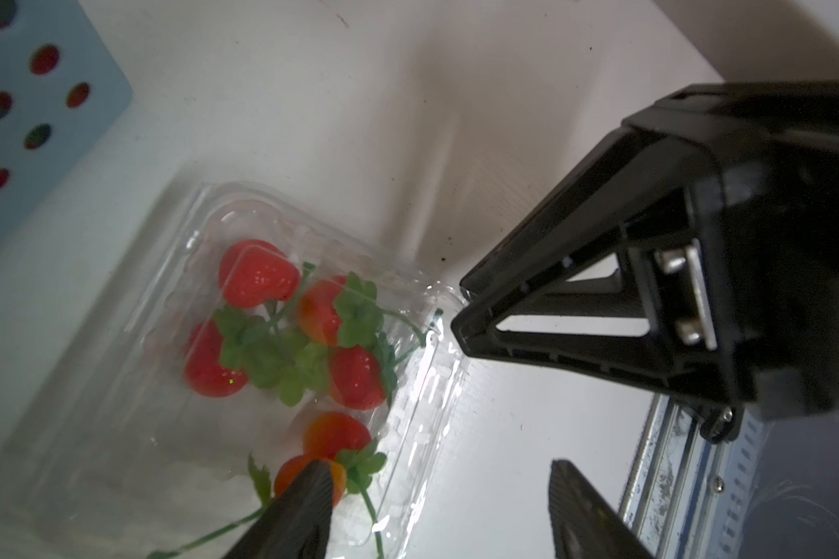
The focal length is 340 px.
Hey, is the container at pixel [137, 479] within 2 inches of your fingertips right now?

no

